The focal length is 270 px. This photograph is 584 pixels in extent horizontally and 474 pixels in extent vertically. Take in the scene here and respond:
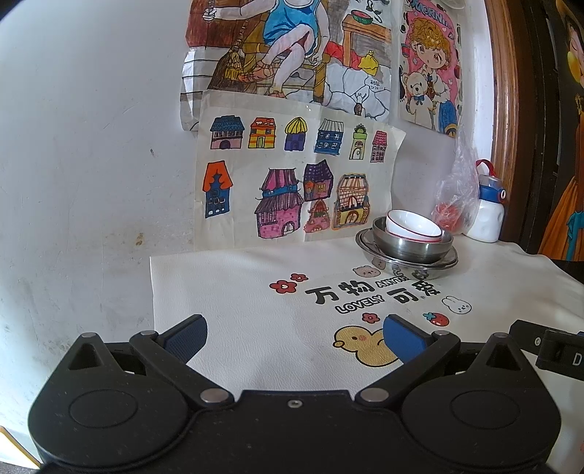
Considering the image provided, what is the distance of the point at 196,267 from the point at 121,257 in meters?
0.122

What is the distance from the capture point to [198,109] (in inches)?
12.44

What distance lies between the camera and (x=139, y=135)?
0.294 metres

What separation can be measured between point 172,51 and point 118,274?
327mm

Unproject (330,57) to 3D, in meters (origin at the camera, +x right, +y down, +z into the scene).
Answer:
(0.060, -0.322, 0.365)

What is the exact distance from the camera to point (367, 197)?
0.498 m

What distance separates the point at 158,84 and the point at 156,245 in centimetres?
22.7

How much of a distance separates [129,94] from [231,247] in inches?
10.80

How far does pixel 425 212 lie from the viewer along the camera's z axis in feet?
1.964

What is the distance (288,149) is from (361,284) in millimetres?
226

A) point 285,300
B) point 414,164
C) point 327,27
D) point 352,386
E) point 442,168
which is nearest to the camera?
point 352,386

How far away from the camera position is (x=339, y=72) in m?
0.384

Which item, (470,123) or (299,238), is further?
(470,123)

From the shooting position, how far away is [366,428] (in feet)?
0.159

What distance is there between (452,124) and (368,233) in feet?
1.359

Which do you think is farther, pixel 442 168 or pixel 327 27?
pixel 442 168

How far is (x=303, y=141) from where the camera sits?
15.74 inches

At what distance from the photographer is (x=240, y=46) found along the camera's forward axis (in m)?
0.300

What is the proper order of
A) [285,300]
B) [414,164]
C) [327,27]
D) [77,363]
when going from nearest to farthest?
[77,363], [285,300], [327,27], [414,164]

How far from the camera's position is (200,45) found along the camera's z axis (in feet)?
0.890

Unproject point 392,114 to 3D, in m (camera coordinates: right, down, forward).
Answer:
(0.192, -0.268, 0.458)

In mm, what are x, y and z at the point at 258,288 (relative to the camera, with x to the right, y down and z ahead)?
(-40, 42, 312)

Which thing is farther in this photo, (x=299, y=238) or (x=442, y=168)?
(x=442, y=168)
